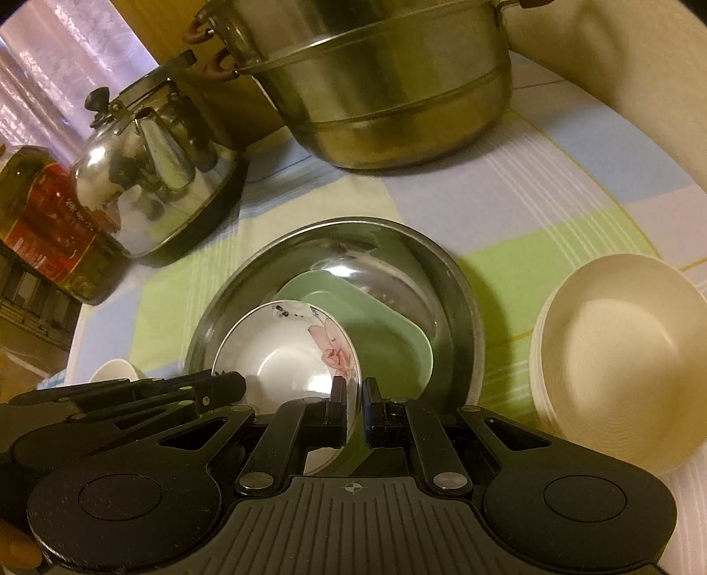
Report the depth value at the spot at (534, 316).
The depth is 18.8 centimeters.

Estimate the true distance between the spot at (534, 316) and the spot at (134, 292).
47.5 centimeters or so.

The spot at (424, 363) and the spot at (359, 311): distance?
It comes to 6.2 centimeters.

Estimate the distance between the camera and the spot at (359, 311).
Close to 22.7 centimeters.

Can you see whether the spot at (119, 335) or the spot at (119, 202) is farther from the camera?
Probably the spot at (119, 335).

